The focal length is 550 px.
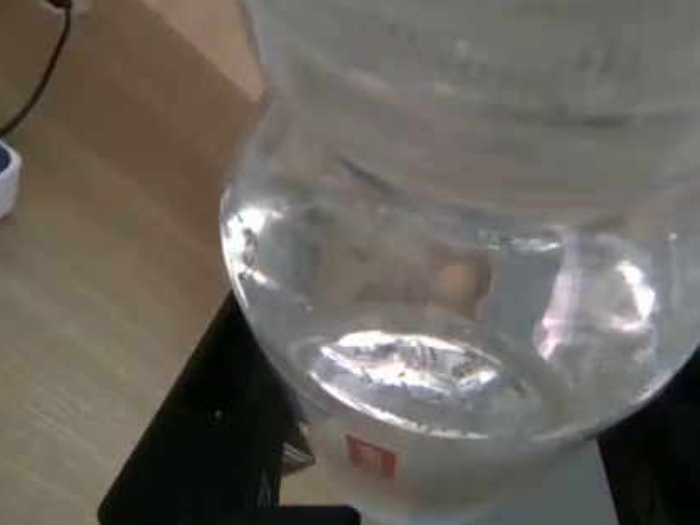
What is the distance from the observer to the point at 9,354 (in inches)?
15.20

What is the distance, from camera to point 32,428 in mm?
374

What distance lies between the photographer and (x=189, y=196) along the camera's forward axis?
20.95 inches

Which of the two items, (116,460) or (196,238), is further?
(196,238)

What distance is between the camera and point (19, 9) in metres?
0.517

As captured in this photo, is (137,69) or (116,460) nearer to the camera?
(116,460)

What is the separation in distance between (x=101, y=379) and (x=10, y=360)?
0.060m

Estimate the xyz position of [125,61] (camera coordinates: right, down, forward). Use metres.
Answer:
(-0.223, -0.201, 0.558)

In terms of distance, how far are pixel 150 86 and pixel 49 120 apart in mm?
113

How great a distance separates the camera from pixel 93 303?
17.14 inches

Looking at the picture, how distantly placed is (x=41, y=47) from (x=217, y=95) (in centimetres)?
16.9

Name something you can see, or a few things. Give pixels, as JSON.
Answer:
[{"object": "bottle", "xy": [483, 258]}]

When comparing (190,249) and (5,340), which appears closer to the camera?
(5,340)

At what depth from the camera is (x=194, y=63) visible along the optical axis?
613 millimetres

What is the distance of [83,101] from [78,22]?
98mm

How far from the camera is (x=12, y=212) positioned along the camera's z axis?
431 millimetres

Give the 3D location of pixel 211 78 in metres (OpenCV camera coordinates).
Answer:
(-0.152, -0.204, 0.616)

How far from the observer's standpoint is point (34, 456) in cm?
36.7
